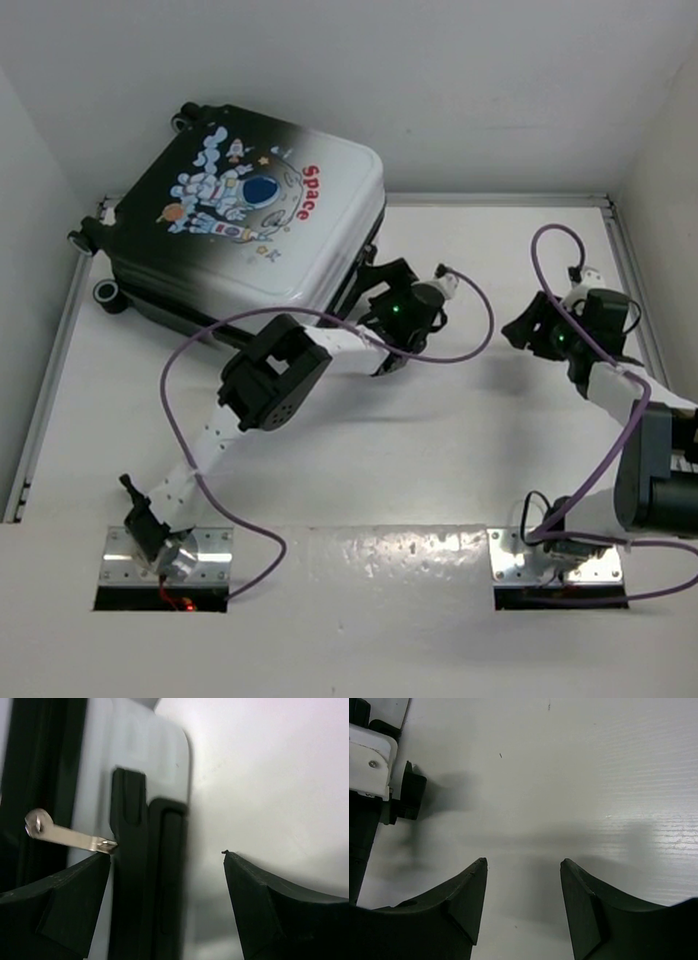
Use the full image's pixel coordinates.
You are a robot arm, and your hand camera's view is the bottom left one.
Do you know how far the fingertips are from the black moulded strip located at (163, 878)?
Roughly 29 millimeters.
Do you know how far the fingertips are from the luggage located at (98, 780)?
Roughly 70 millimeters.
